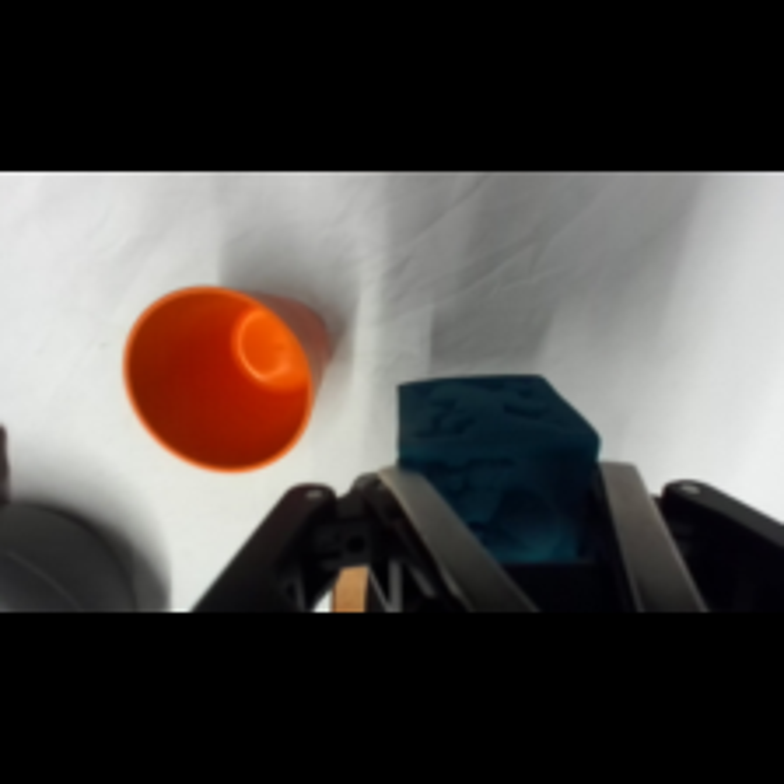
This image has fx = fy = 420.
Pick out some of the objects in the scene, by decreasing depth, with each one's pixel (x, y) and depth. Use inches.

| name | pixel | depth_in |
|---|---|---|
| dark gray round object | [50, 561] | 9.3 |
| orange cup | [225, 379] | 9.1 |

